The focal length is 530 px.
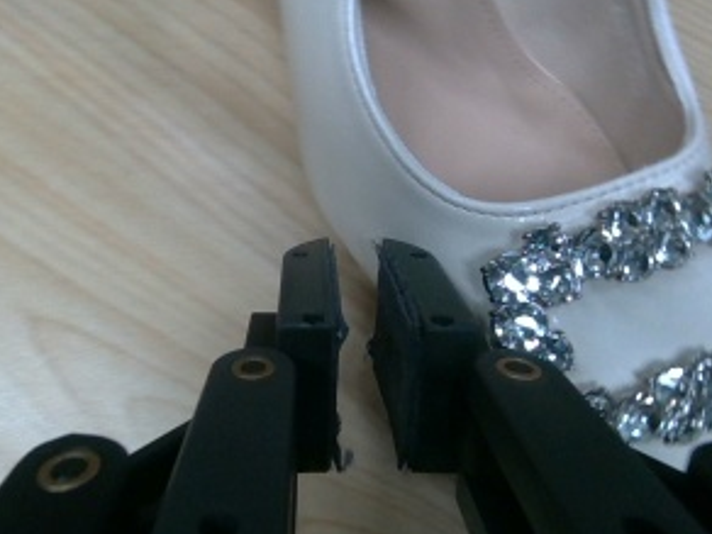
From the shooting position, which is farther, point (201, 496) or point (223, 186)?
point (223, 186)

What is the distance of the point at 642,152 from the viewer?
148 mm

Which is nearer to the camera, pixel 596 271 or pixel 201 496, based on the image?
pixel 201 496

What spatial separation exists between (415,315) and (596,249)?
6.3cm

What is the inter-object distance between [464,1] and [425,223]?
77 mm

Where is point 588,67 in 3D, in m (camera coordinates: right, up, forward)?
(0.066, 0.057, 0.158)

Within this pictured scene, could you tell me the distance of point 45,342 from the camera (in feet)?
0.38

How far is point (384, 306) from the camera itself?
0.09m

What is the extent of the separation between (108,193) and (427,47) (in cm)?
9.8

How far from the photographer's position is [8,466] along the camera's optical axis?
0.349 feet

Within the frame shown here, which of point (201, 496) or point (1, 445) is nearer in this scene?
point (201, 496)

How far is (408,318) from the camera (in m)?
0.08

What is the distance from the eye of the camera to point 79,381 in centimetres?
11.4

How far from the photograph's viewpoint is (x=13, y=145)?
0.13 meters

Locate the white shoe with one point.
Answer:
[518,128]

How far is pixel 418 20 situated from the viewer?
0.15 m

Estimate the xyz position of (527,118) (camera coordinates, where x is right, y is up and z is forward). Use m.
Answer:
(0.047, 0.041, 0.152)

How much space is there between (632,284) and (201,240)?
3.97 inches
